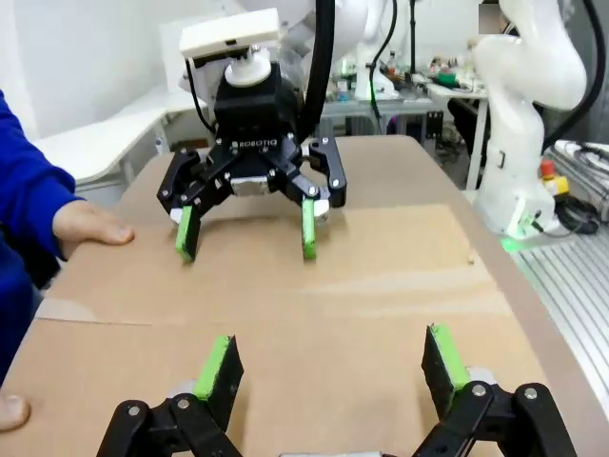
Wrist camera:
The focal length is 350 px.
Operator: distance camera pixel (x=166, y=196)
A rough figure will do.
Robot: Roughly 0.26 metres.
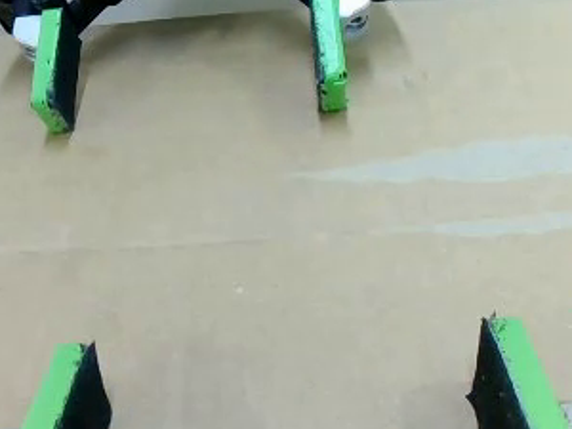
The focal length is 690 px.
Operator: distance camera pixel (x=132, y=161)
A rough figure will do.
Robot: Roughly 0.21 metres.
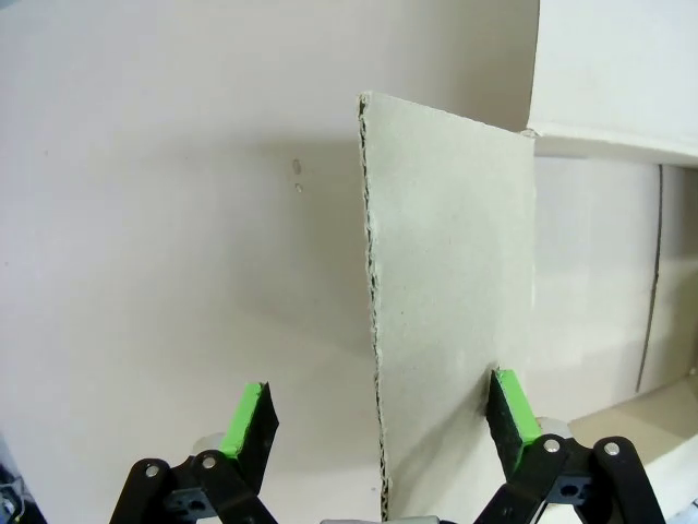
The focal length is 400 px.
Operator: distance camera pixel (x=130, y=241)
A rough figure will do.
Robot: Roughly 0.25 metres.
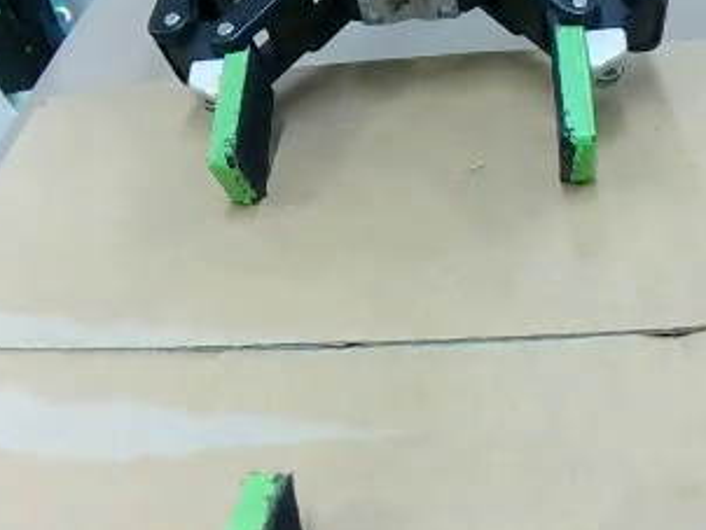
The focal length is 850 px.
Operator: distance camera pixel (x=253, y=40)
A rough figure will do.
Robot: Roughly 0.25 metres.
